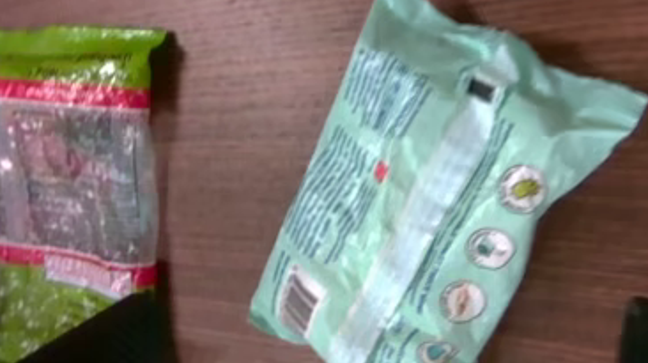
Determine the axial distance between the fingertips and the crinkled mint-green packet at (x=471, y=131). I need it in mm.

66 millimetres

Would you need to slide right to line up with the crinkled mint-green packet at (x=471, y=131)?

yes

